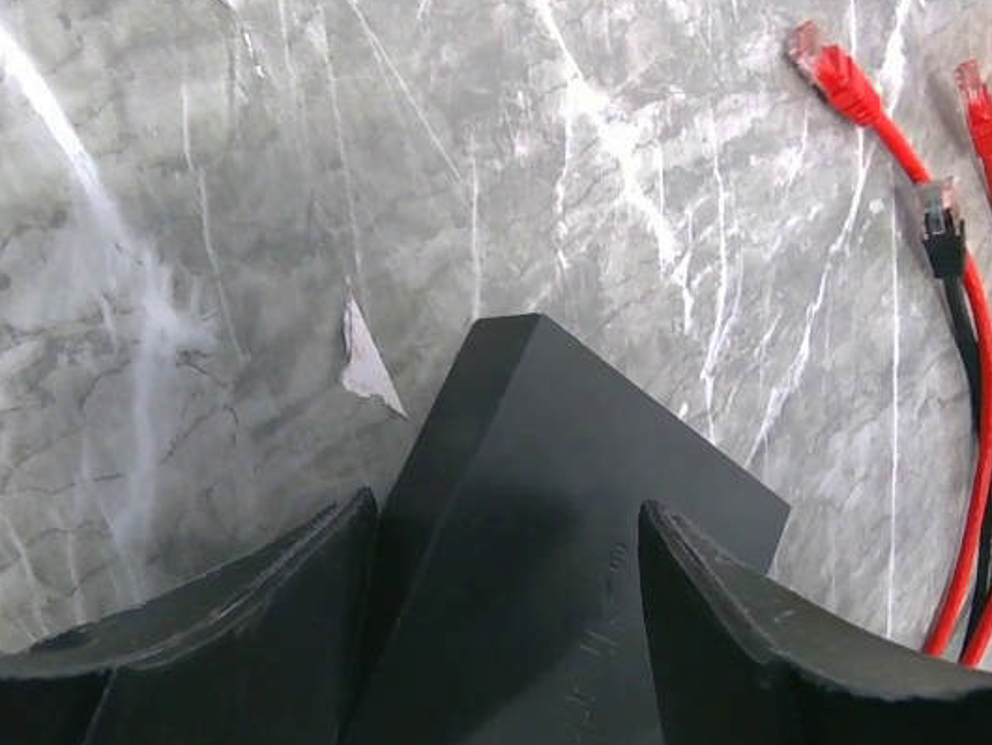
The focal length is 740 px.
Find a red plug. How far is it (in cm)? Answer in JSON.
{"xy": [824, 66], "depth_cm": 22.6}
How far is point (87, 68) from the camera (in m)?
0.120
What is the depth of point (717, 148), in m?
0.211
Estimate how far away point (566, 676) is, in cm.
15.6
